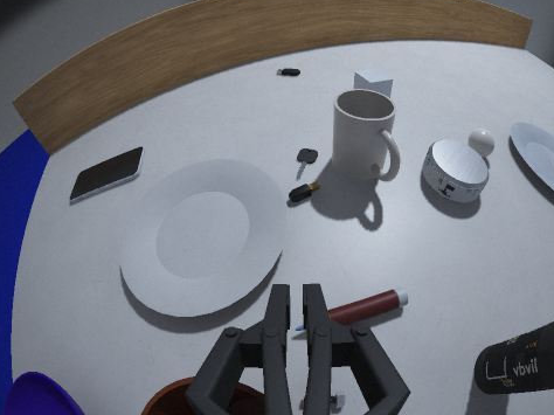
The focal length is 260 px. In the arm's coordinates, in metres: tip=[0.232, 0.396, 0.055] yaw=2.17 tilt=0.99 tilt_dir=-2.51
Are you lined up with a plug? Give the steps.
Plug: pixel (303, 192)
Spot straight below the gripper: (304, 332)
Gap right in the picture ~ 0.004 m
Gap up in the picture ~ 0.145 m
Picture right, in the arm's axes = (cos(yaw), sin(yaw)) = (cos(2.17), sin(2.17)) = (-0.564, 0.826)
Picture up, in the arm's axes = (-sin(yaw), cos(yaw)) = (-0.826, -0.564)
Move = gap right * picture right + gap up * picture up = 0.004 * (-0.564, 0.826) + 0.145 * (-0.826, -0.564) = (-0.122, -0.078) m
Target = tip + move = (0.232, 0.396) + (-0.122, -0.078) = (0.110, 0.318) m
Length of the move = sqrt((-0.122)**2 + (-0.078)**2) = 0.145 m
Lined up (within 0.02 m)? 0.145 >= 0.02, so no
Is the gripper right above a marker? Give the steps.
Marker: pixel (367, 308)
Spot straight below the gripper: (304, 332)
Gap right in the picture ~ 0.053 m
Gap up in the picture ~ 0.014 m
Picture right, in the arm's axes = (cos(yaw), sin(yaw)) = (cos(2.17), sin(2.17)) = (-0.564, 0.826)
Picture up, in the arm's axes = (-sin(yaw), cos(yaw)) = (-0.826, -0.564)
Move = gap right * picture right + gap up * picture up = 0.053 * (-0.564, 0.826) + 0.014 * (-0.826, -0.564) = (-0.041, 0.036) m
Target = tip + move = (0.232, 0.396) + (-0.041, 0.036) = (0.191, 0.432) m
Length of the move = sqrt((-0.041)**2 + 0.036**2) = 0.055 m
Lined up (within 0.02 m)? 0.055 >= 0.02, so no
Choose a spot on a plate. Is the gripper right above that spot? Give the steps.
Plate: pixel (203, 237)
Spot straight below the gripper: (304, 332)
Gap right in the picture ~ -0.104 m
Gap up in the picture ~ 0.098 m
Picture right, in the arm's axes = (cos(yaw), sin(yaw)) = (cos(2.17), sin(2.17)) = (-0.564, 0.826)
Picture up, in the arm's axes = (-sin(yaw), cos(yaw)) = (-0.826, -0.564)
Move = gap right * picture right + gap up * picture up = -0.104 * (-0.564, 0.826) + 0.098 * (-0.826, -0.564) = (-0.022, -0.141) m
Target = tip + move = (0.232, 0.396) + (-0.022, -0.141) = (0.210, 0.255) m
Length of the move = sqrt((-0.022)**2 + (-0.141)**2) = 0.143 m
Lined up (within 0.02 m)? 0.143 >= 0.02, so no
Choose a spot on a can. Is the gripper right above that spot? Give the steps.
Can: pixel (455, 171)
Spot straight below the gripper: (304, 332)
Gap right in the picture ~ 0.179 m
Gap up in the picture ~ 0.150 m
Picture right, in the arm's axes = (cos(yaw), sin(yaw)) = (cos(2.17), sin(2.17)) = (-0.564, 0.826)
Picture up, in the arm's axes = (-sin(yaw), cos(yaw)) = (-0.826, -0.564)
Move = gap right * picture right + gap up * picture up = 0.179 * (-0.564, 0.826) + 0.150 * (-0.826, -0.564) = (-0.225, 0.063) m
Target = tip + move = (0.232, 0.396) + (-0.225, 0.063) = (0.007, 0.459) m
Length of the move = sqrt((-0.225)**2 + 0.063**2) = 0.234 m
Lined up (within 0.02 m)? 0.234 >= 0.02, so no
